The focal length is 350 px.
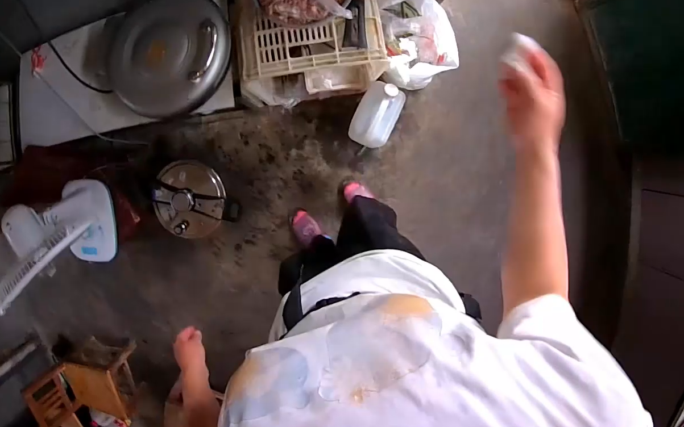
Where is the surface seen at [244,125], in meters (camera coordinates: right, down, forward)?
(-0.359, -0.321, 1.221)

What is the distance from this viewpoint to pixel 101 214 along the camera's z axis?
0.908 m

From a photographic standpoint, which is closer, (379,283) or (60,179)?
(379,283)

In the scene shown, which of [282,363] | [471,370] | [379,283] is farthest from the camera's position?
[379,283]

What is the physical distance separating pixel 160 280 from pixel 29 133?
808 millimetres

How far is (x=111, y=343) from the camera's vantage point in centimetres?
131.7

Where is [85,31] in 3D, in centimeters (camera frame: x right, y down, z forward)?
(-68.7, -46.6, 63.9)

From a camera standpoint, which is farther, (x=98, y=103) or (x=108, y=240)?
(x=108, y=240)

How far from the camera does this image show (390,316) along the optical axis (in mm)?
307

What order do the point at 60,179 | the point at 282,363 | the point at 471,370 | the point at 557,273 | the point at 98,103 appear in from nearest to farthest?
the point at 471,370 → the point at 282,363 → the point at 557,273 → the point at 98,103 → the point at 60,179

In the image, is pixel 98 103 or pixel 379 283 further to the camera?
pixel 98 103

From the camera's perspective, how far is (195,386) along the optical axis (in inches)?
19.25

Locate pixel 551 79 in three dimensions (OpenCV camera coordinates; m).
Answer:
(0.256, -0.158, 0.345)

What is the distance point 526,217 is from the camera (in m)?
0.384

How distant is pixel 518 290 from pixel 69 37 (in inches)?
44.71

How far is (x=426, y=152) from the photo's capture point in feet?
4.275

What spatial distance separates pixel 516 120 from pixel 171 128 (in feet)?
3.624

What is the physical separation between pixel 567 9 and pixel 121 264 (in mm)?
2376

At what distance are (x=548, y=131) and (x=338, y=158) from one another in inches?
37.57

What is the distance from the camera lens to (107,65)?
61.6 cm

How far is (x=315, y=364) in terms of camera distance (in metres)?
0.286

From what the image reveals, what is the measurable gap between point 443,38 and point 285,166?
0.730 m

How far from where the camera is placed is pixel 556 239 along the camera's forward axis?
1.221 ft
